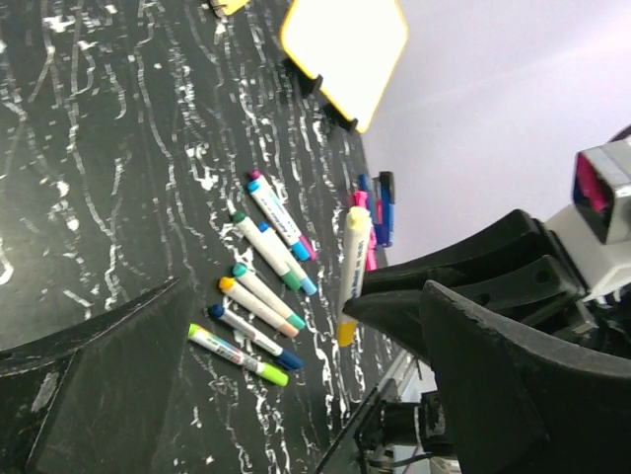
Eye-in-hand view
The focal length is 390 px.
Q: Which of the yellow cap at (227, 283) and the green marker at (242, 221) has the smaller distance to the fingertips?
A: The yellow cap
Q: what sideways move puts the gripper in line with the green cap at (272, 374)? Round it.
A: 3 cm to the left
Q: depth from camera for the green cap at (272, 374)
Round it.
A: Approx. 36 cm
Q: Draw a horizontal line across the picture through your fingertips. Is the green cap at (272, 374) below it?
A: Yes
